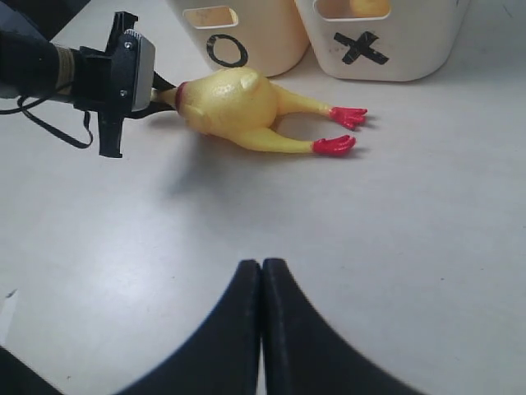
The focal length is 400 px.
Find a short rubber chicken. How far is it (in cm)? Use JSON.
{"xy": [234, 104], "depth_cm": 46.7}
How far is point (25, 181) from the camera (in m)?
0.635
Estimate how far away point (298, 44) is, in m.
0.530
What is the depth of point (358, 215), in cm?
39.0
